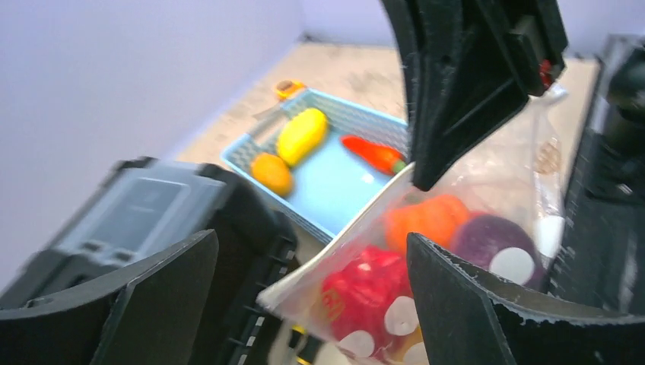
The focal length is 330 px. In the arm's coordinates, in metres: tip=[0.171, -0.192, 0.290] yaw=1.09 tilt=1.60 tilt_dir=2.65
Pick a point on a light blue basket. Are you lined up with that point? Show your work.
Light blue basket: pixel (339, 182)
Where the gripper would land, going straight down: (356, 321)
Error right in the picture ≈ -0.044 m
Error up in the picture ≈ 0.295 m
Picture right, in the arm's axes = (cos(yaw), sin(yaw)) = (cos(1.09), sin(1.09)) = (0.462, 0.887)
Picture up, in the arm's axes = (-sin(yaw), cos(yaw)) = (-0.887, 0.462)
Move = error right × picture right + error up × picture up = -0.044 × (0.462, 0.887) + 0.295 × (-0.887, 0.462) = (-0.282, 0.097) m
Goal = tip + move = (0.171, -0.192) + (-0.282, 0.097) = (-0.111, -0.095) m
Length of the move = √((-0.282)² + 0.097²) = 0.298 m
Lined up (within 0.02 m)? 0.298 ≥ 0.02, so no
